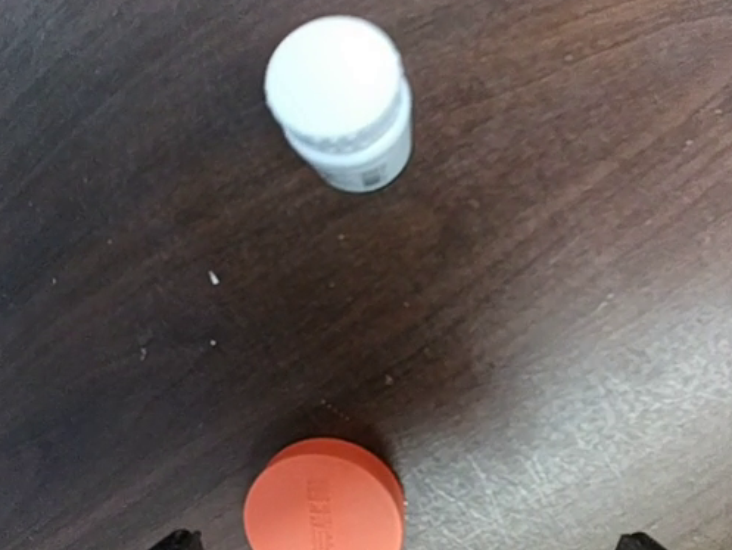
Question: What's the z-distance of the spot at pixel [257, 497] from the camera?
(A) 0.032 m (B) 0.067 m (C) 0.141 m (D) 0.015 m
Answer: C

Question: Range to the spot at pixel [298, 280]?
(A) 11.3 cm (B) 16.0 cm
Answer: B

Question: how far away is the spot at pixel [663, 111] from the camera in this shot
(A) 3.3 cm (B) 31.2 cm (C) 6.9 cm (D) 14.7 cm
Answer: D

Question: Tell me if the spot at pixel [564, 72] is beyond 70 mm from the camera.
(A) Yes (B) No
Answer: A

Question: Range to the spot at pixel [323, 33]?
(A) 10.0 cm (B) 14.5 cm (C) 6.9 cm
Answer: A

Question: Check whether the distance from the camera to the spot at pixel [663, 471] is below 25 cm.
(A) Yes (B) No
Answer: A

